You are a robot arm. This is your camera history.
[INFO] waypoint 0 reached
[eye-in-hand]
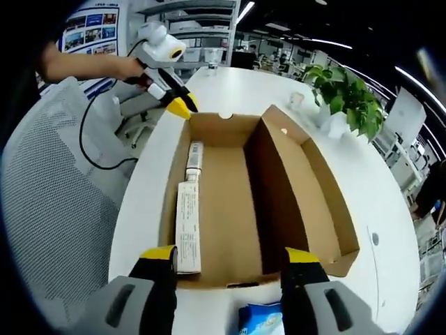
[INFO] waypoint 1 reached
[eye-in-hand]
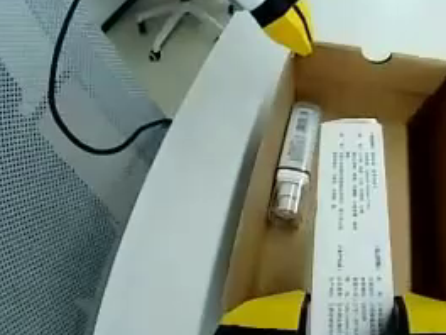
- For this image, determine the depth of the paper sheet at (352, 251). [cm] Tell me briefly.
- Looks like 10.9 centimeters.
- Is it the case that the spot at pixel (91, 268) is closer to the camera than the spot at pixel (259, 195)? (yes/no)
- No.
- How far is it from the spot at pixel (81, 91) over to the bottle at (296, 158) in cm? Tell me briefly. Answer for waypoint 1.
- I get 20.4 centimeters.
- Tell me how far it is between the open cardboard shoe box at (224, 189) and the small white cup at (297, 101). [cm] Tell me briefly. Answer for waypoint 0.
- About 56.4 centimeters.
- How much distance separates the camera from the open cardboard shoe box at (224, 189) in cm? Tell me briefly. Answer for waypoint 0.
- Roughly 27.0 centimeters from the viewpoint.
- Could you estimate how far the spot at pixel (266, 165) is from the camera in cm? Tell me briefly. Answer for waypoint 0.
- That's 25.3 centimeters.
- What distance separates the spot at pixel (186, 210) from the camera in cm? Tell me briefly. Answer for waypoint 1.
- I'd estimate 32.6 centimeters.
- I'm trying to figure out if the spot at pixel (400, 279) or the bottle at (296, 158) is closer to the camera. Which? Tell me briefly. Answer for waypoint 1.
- The spot at pixel (400, 279), it seems.
